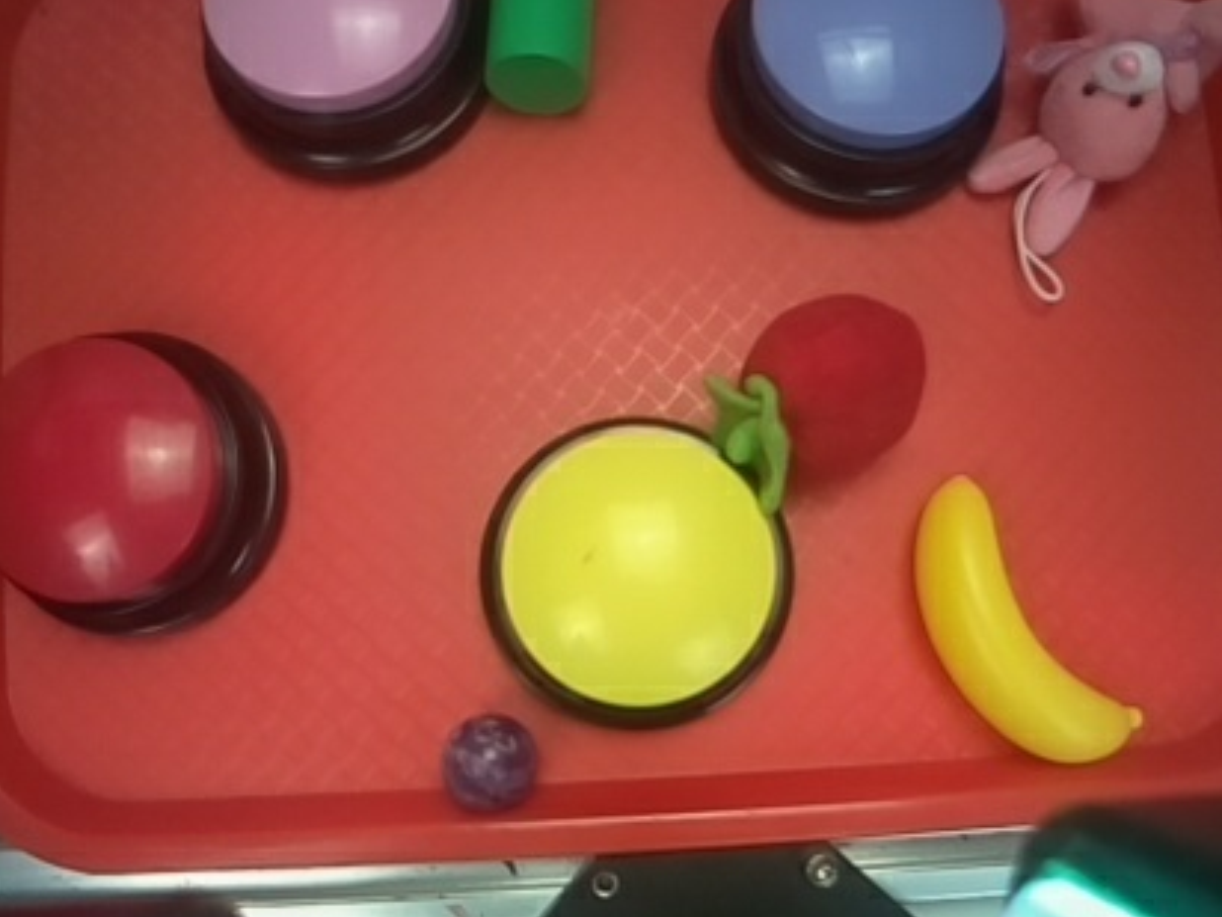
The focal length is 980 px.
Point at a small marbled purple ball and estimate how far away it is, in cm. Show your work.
Location: (490, 761)
Edges: (490, 713), (490, 811)
Apparent size = 811 - 713 = 98 px
Actual size ≈ 2.7 cm
Depth = focal length * actual size / apparent size = 980 * 2.7 / 98 = 27.0 cm
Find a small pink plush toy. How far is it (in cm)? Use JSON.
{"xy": [1116, 69], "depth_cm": 25.9}
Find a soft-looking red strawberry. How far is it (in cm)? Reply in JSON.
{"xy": [840, 384], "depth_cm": 24.5}
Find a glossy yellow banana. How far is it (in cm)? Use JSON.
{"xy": [1009, 627], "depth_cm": 26.1}
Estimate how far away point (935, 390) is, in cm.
29.1
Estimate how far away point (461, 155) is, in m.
0.29
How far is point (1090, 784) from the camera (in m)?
0.27
